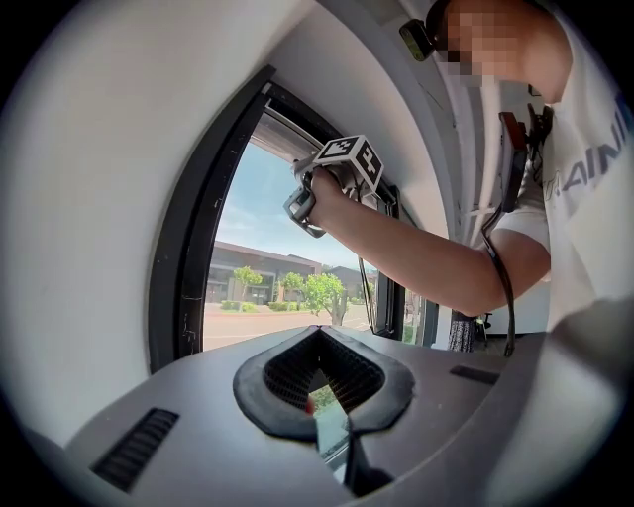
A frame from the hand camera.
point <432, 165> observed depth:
62.8 cm
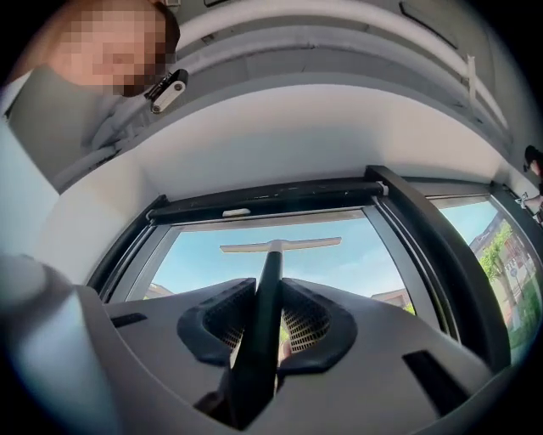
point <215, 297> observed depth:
6.5 cm
